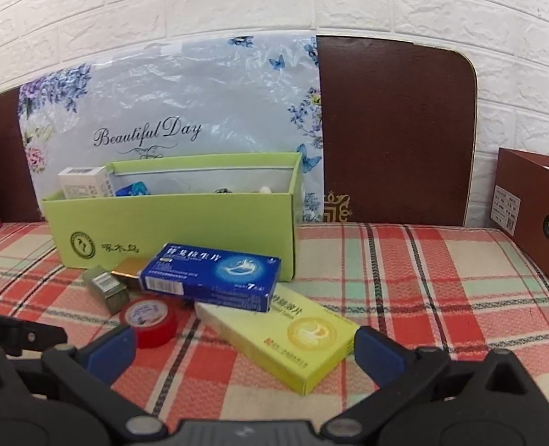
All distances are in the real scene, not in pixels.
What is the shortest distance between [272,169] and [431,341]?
0.934 ft

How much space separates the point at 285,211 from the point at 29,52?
535 millimetres

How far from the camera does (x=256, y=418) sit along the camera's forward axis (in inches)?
7.38

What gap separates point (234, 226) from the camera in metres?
0.301

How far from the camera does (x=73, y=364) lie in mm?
69

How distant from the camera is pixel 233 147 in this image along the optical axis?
0.437 metres

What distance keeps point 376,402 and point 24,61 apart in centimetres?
67.2

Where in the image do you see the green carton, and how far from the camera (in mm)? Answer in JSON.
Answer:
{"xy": [169, 232], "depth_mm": 313}

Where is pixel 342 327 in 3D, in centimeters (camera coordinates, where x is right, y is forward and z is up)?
(5.1, 24.0, -7.6)

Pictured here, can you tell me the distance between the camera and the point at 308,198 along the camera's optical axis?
1.488 ft

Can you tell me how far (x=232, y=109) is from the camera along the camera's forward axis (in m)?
0.419

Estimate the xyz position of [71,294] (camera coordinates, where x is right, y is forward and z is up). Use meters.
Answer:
(-0.210, 0.304, -0.073)

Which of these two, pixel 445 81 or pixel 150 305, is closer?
pixel 150 305

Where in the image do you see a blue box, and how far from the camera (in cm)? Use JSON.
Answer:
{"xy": [211, 277], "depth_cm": 26.7}

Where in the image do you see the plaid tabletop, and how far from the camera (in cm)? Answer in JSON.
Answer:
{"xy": [449, 315], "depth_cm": 26.7}

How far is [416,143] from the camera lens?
40.9 centimetres

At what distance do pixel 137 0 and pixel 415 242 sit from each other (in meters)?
0.498

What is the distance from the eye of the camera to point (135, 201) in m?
0.303

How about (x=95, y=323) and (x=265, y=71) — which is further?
(x=265, y=71)
